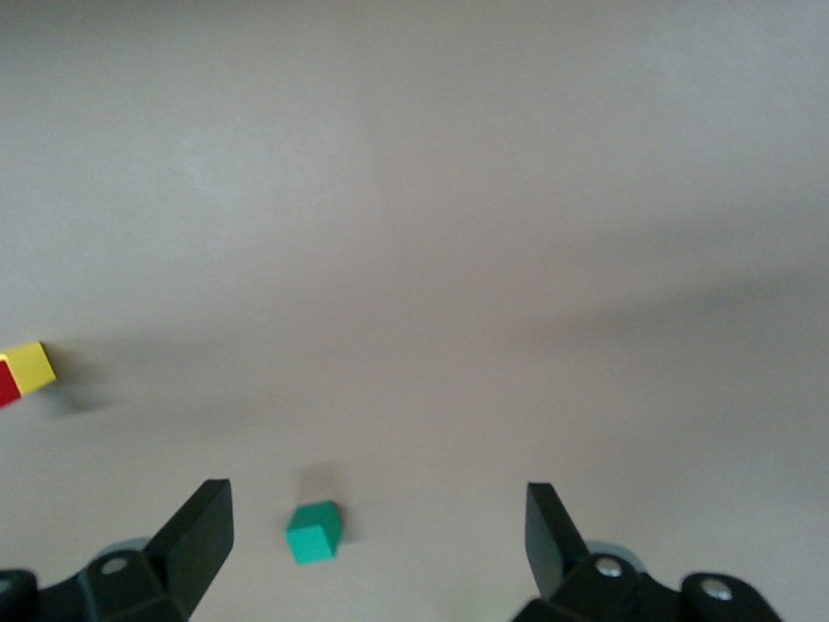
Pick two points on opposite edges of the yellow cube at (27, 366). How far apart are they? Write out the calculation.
Physical size ≈ 5.0 cm
Endpoints: (18, 347), (37, 387)
Size in pixels = √((37 − 18)² + (387 − 347)²) = 44 px
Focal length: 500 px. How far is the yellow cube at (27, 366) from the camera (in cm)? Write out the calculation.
Distance from the camera = focal length × physical size ÷ size in pixels = 500 × 5.0 ÷ 44 = 56.8 cm
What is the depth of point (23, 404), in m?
0.618
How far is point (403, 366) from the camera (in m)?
0.570
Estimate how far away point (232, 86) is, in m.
0.503
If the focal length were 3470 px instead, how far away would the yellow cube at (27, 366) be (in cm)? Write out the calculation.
Distance from the camera = focal length × physical size ÷ size in pixels = 3470 × 5.0 ÷ 44 = 394.3 cm
